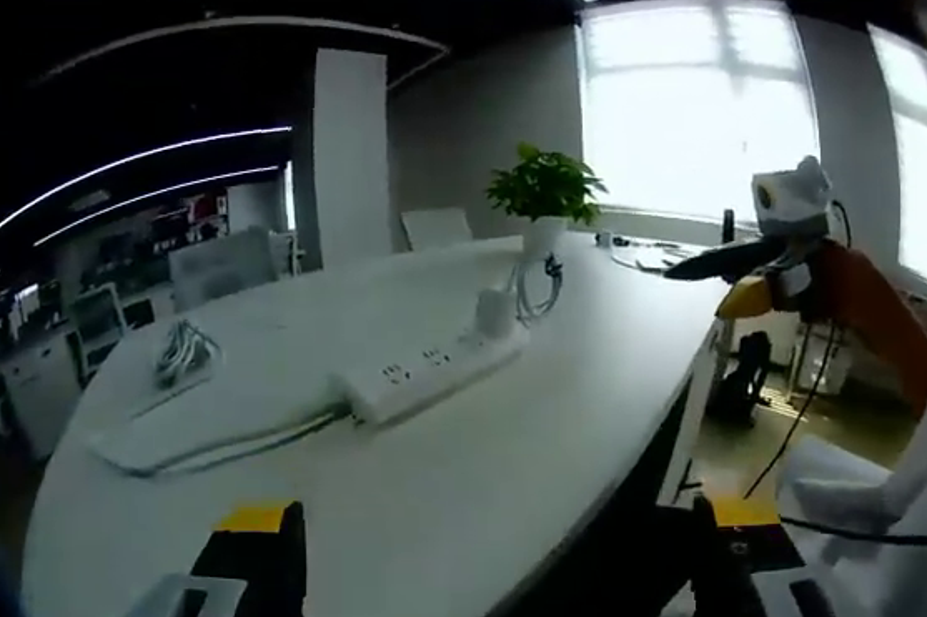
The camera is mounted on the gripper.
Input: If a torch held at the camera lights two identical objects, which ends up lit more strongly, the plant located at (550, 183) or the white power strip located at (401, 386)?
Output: The white power strip.
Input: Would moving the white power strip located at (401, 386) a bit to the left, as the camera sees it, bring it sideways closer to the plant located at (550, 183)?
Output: No.
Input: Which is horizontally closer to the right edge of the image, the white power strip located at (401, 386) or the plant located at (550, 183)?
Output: The plant.
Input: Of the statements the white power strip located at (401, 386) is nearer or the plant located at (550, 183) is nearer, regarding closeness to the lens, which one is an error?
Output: The plant is nearer.
